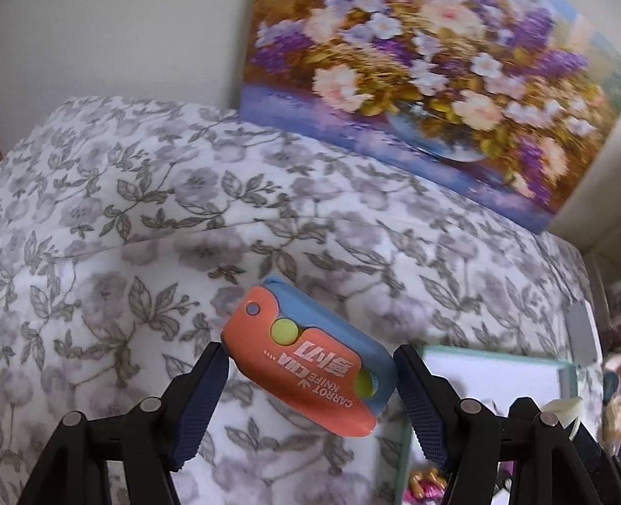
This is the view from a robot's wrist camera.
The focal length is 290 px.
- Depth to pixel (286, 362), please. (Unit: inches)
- Roughly 3.8 in.
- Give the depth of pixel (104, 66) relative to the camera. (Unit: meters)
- Roughly 0.413 m.
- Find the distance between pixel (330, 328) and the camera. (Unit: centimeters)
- Roughly 10.5 cm.
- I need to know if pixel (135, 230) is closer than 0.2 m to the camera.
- No.
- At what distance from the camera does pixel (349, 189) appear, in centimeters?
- Roughly 38.8 cm.
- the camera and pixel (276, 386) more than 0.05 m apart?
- Yes.
